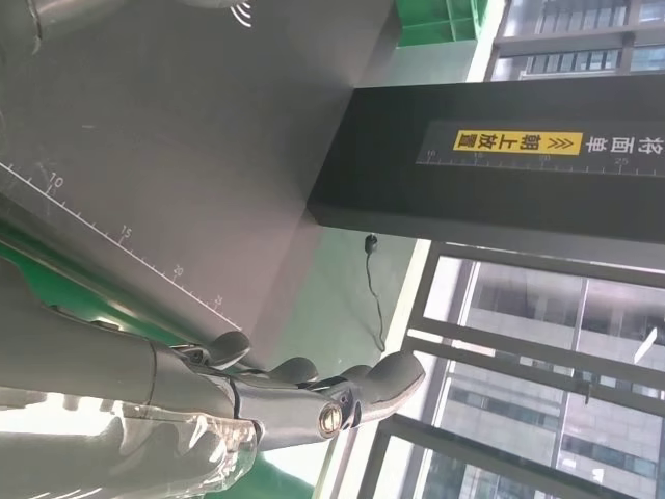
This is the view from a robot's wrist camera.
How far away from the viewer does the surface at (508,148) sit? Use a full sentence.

The image puts the surface at (508,148) at a depth of 36.9 cm.

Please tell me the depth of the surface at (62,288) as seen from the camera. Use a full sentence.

The surface at (62,288) has a depth from the camera of 25.0 cm.

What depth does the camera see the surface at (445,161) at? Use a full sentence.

Looking through the camera, the surface at (445,161) is about 38.8 cm away.

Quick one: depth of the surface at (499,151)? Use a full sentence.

From where the picture was taken, the surface at (499,151) is about 37.1 cm away.

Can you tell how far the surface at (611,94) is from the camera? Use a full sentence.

The depth at the surface at (611,94) is 35.7 cm.

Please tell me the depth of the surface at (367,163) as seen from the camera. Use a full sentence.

The depth of the surface at (367,163) is 41.9 cm.

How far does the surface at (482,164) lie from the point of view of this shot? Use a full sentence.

The surface at (482,164) sits 37.2 cm from the camera.

